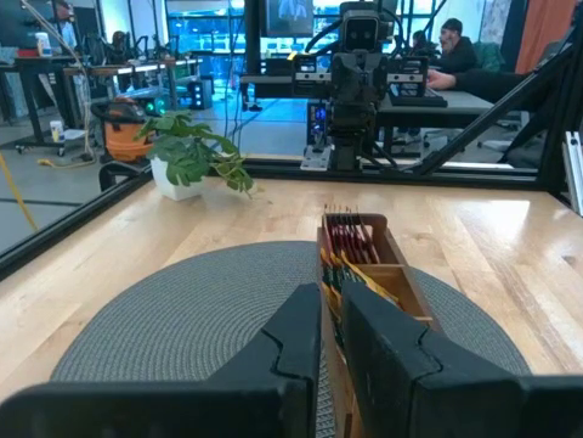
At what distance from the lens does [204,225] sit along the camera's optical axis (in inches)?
22.09

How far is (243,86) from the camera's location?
4.197 feet

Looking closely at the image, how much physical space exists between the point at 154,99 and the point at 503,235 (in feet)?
11.959

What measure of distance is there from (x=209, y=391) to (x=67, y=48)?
4.181 m

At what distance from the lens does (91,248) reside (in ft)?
1.607

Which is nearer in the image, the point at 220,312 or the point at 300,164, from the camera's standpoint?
the point at 220,312

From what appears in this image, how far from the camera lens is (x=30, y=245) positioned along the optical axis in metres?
0.468

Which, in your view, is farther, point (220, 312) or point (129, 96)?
point (129, 96)

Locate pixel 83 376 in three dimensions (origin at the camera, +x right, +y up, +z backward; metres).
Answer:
(-0.162, -0.122, -0.301)

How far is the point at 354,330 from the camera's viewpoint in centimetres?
8.9

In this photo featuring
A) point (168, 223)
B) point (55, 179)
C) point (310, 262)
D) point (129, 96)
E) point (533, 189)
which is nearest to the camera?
point (310, 262)

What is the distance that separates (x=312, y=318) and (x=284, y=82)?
3.975 feet

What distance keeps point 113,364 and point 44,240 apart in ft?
0.840

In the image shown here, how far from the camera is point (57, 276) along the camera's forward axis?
43.2cm

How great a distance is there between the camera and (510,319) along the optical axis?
379 millimetres

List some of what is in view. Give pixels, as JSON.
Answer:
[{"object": "tray", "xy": [378, 260]}]

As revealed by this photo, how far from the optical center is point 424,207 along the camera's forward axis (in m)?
0.637

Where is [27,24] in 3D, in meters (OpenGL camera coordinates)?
(-2.324, 1.703, -3.428)
